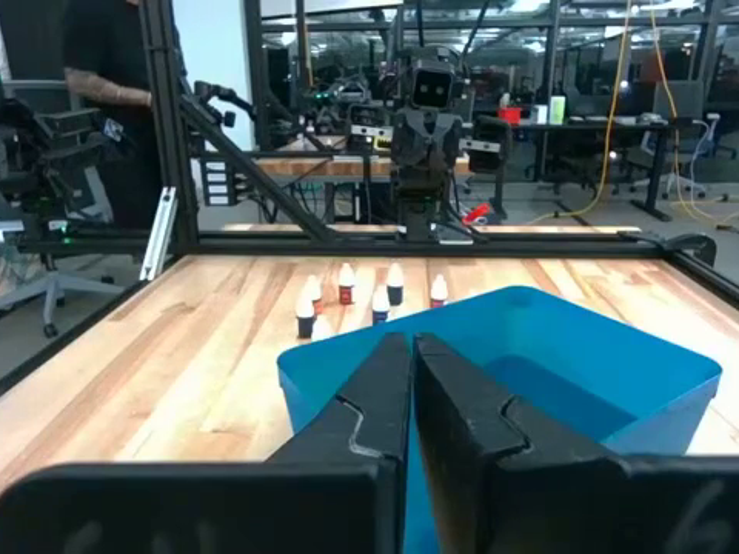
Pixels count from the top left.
Measured from the camera, pixel column 601, row 196 is 4.20 meters away.
From where the picture was taken, pixel column 692, row 40 is about 3.80 meters away.
Going straight from pixel column 567, row 28 to pixel column 692, row 40 covers 0.97 meters.
